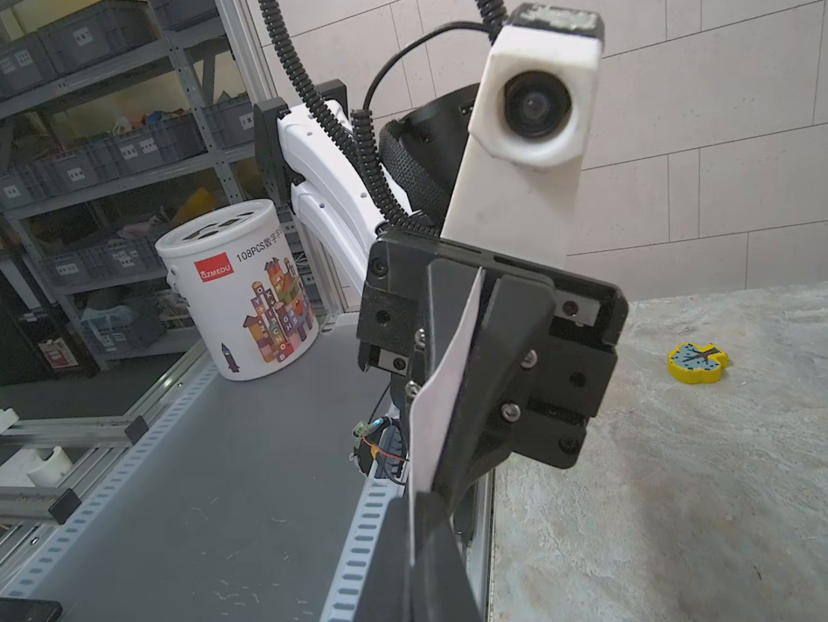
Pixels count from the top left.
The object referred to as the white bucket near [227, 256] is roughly 0.26 m long.
